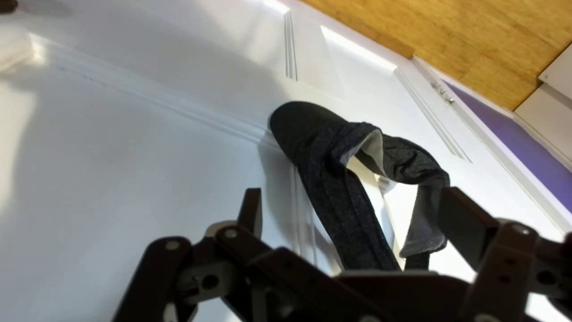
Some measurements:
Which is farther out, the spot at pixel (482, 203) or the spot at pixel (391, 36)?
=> the spot at pixel (391, 36)
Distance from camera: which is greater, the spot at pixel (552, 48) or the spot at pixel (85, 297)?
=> the spot at pixel (552, 48)
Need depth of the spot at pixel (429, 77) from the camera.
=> 44.3 in
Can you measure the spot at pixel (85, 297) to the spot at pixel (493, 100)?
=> 62.9 in
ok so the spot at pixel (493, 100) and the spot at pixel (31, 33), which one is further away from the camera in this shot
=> the spot at pixel (493, 100)
